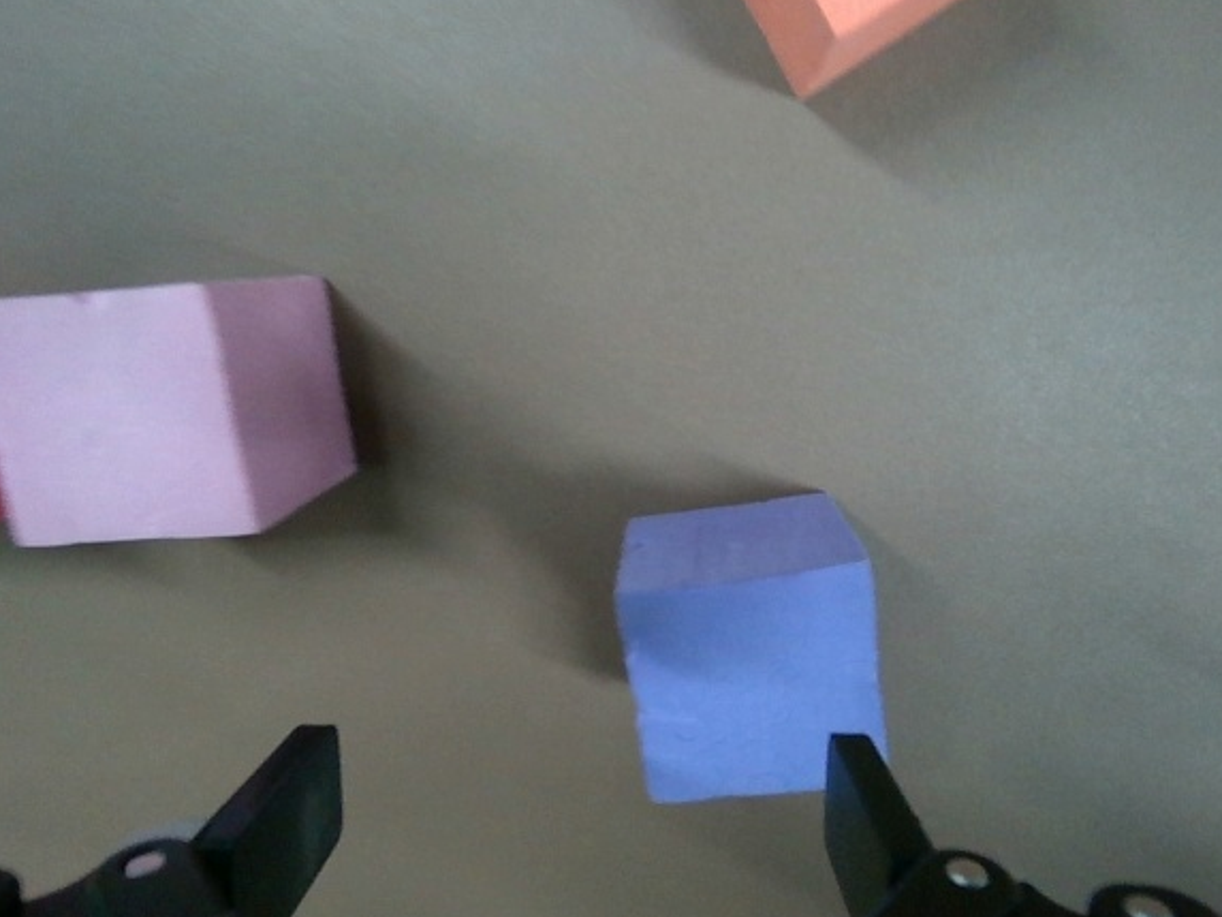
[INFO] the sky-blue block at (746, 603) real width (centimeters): 6
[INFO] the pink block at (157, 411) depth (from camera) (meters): 0.19
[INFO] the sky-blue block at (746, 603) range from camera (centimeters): 19
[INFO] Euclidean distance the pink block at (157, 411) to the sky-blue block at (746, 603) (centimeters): 14
